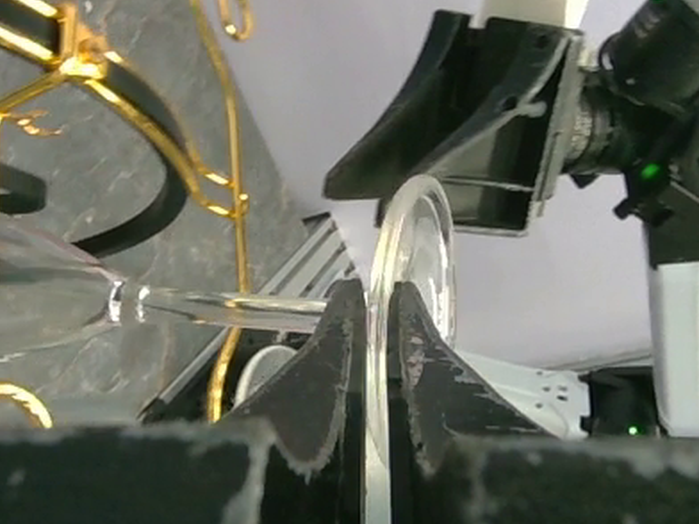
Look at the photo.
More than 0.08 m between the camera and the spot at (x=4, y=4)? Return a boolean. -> true
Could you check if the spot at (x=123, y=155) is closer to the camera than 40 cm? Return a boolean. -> false
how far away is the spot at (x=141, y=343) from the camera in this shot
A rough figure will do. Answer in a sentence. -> In camera coordinates, the spot at (x=141, y=343) has a depth of 59 cm.
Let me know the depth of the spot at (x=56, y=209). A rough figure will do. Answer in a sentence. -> Along the camera's viewing axis, the spot at (x=56, y=209) is 54 cm out.
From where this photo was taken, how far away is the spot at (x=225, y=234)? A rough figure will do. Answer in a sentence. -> The spot at (x=225, y=234) appears at a camera distance of 72 cm.
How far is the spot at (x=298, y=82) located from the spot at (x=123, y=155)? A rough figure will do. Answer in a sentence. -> From the spot at (x=298, y=82) to the spot at (x=123, y=155) it is 30 cm.
